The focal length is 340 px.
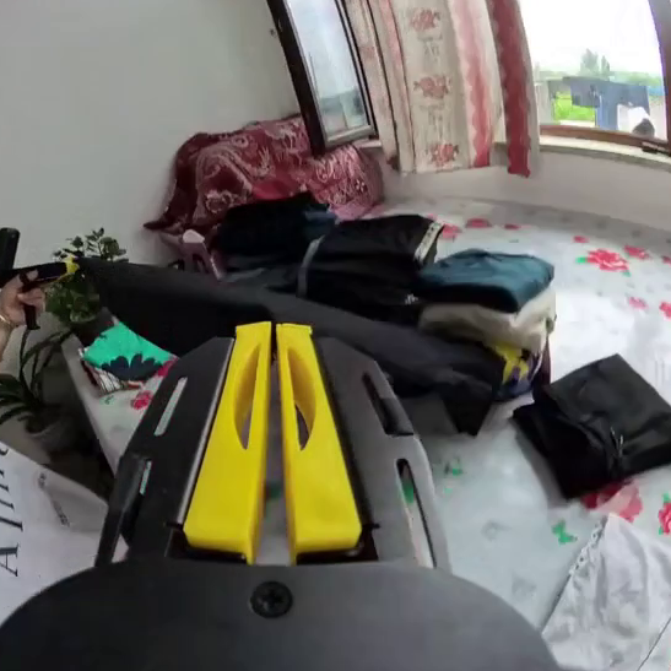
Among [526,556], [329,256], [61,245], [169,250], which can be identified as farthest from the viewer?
[169,250]

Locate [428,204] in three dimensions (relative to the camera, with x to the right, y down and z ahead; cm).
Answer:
(53.0, -70.5, 181.1)

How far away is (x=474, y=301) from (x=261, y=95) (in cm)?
187.0

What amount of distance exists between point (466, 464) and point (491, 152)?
4.910 feet

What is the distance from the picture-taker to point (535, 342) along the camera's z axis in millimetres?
632

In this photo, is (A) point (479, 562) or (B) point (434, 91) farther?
(B) point (434, 91)

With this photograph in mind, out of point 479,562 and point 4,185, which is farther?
point 4,185

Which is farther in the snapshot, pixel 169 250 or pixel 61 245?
pixel 169 250

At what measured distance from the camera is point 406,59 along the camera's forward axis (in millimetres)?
1375

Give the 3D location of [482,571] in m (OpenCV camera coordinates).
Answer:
(0.253, 0.367, 0.462)

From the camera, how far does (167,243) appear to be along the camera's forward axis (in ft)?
5.30

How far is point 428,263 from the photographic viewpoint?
788 mm

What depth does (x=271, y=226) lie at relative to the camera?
3.417 ft

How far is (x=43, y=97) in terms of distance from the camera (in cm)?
96.8

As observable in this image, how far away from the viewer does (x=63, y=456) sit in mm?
1314

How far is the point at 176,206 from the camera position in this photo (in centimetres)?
156.2

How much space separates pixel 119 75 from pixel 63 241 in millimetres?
900

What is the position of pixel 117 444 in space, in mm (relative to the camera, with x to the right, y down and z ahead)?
(-570, 298, 765)

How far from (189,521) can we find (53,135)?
1861 mm

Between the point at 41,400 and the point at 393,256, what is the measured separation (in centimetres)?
161.0

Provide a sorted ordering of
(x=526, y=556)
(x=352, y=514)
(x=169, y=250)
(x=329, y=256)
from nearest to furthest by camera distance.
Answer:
(x=352, y=514) → (x=526, y=556) → (x=329, y=256) → (x=169, y=250)

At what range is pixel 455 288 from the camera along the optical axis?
0.70 metres

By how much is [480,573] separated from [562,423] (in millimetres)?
312
